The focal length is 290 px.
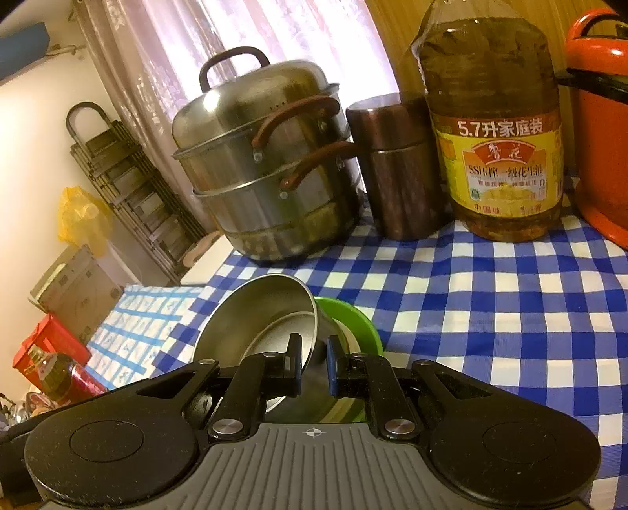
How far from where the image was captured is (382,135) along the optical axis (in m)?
0.328

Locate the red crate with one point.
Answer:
(47, 349)

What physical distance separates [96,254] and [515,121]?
1.958 meters

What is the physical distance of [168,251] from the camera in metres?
2.014

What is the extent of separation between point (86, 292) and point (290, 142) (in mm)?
1433

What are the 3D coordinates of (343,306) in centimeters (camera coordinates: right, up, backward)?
(2.6, -3.0, -24.7)

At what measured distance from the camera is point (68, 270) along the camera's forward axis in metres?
1.067

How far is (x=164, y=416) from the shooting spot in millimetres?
56

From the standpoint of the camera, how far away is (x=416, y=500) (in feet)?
0.117

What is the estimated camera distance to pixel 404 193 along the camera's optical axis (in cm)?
37.0

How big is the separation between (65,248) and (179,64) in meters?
1.298

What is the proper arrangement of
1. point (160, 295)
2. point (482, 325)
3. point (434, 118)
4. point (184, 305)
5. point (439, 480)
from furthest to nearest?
1. point (160, 295)
2. point (184, 305)
3. point (434, 118)
4. point (482, 325)
5. point (439, 480)

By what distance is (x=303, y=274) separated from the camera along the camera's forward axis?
0.425 meters

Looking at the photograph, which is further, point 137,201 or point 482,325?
point 137,201

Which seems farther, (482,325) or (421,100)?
(421,100)

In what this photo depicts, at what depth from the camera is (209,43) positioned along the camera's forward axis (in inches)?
43.49

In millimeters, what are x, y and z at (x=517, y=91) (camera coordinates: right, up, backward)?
(198, 173, -192)

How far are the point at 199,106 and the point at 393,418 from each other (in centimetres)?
38.5
